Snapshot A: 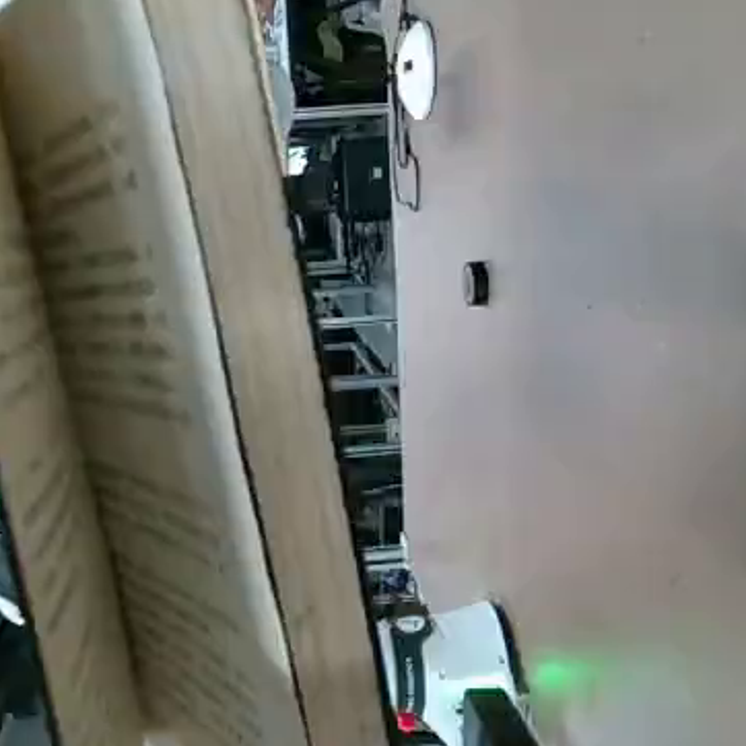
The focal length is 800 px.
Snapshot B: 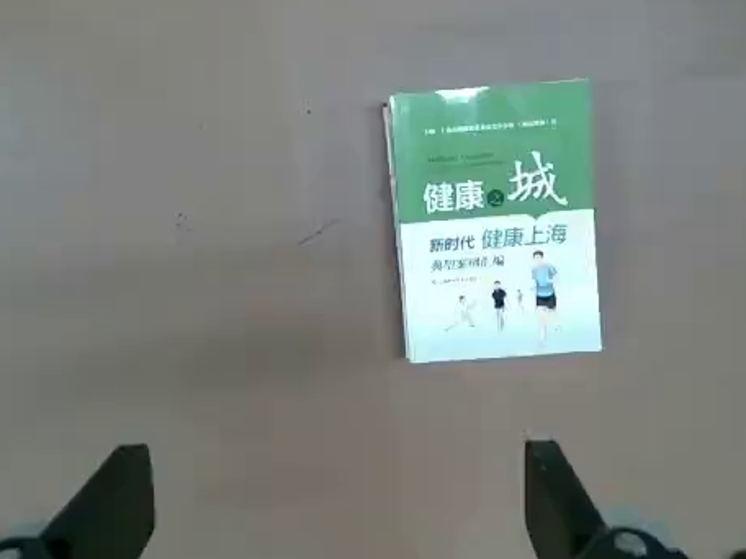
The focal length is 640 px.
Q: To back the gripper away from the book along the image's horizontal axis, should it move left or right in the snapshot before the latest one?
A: right
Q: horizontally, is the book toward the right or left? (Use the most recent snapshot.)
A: right
